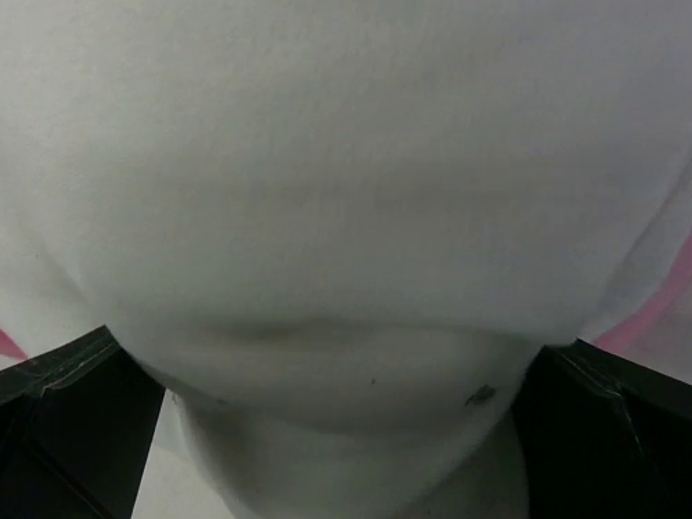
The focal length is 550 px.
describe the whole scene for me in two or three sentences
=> A close-up of white or light grey cloth fills most of the view, with soft folds and a few small dark marks near the bottom. Two black gripper fingers come in from the lower left and lower right corners. There are bits of pink at the left and right edges.
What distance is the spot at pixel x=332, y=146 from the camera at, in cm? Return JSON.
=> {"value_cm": 9.6}
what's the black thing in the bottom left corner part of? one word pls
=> gripper
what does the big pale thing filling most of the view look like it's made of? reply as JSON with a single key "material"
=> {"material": "fabric"}
